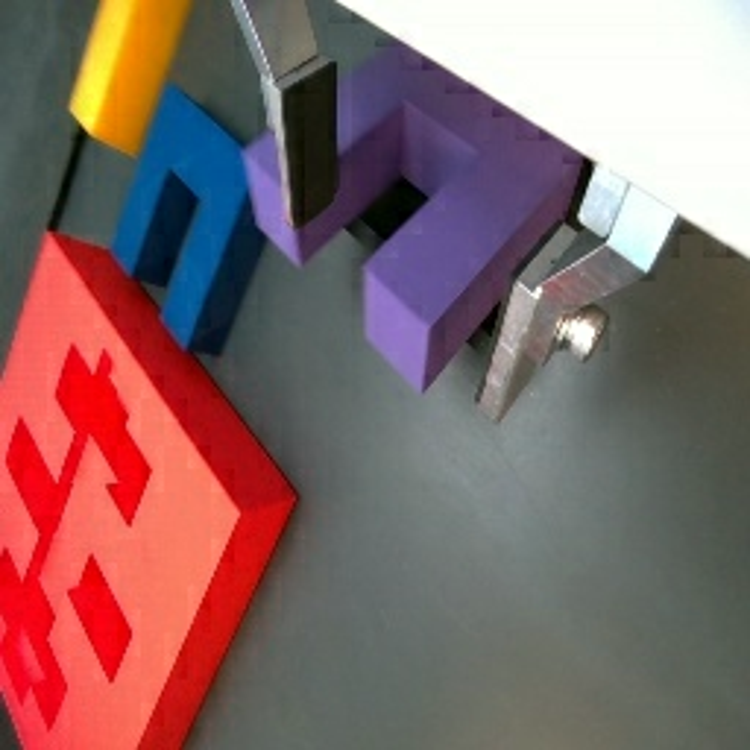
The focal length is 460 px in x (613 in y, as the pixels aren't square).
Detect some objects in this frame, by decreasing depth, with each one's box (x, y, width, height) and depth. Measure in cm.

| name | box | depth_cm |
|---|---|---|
| blue U-shaped block | [111, 85, 153, 269] | 33.9 |
| yellow block | [70, 0, 123, 155] | 32.9 |
| red square board | [0, 234, 296, 516] | 27.0 |

